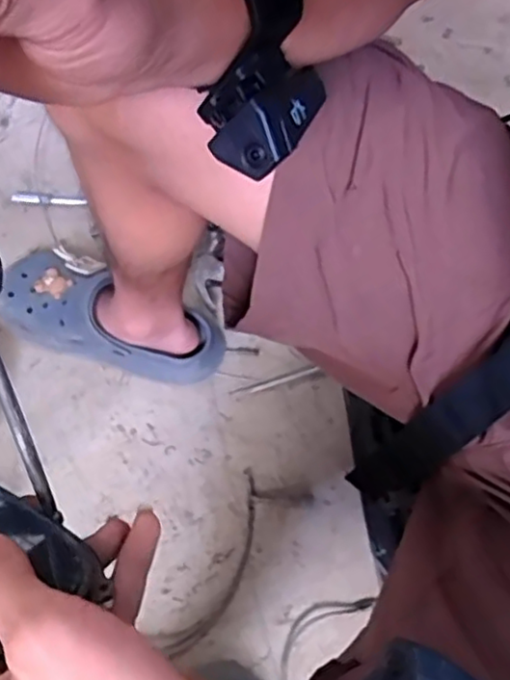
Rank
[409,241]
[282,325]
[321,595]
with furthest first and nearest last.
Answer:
[321,595], [282,325], [409,241]

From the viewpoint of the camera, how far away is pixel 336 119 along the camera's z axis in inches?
14.20

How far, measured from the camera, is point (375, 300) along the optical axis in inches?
16.01

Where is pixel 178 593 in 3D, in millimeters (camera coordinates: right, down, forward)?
(-80, 258, 643)

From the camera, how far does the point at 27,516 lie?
0.240 meters

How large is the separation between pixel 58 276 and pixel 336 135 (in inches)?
16.77

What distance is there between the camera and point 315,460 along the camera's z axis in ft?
2.358

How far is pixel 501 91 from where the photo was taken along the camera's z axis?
96.0 cm

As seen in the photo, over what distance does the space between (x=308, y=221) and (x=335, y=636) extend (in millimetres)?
446

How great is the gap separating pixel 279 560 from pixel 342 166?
17.50 inches

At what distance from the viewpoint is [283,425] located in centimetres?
73.0

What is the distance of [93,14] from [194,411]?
1.881 feet

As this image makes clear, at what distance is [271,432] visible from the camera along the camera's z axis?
28.54 inches

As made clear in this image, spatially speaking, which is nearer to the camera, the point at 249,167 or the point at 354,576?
the point at 249,167

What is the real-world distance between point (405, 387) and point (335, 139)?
0.173 metres

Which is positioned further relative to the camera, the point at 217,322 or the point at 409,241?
the point at 217,322

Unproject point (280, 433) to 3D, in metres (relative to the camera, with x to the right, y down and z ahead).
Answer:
(0.023, 0.106, 0.725)

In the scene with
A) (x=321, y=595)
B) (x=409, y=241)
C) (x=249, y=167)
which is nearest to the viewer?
(x=249, y=167)

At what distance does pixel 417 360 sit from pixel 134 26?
0.952 feet

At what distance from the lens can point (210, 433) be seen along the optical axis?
2.353 ft

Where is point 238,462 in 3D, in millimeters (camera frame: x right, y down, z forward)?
(-22, 136, 706)

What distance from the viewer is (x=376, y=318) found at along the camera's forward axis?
1.355ft

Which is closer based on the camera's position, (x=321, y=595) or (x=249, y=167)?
(x=249, y=167)
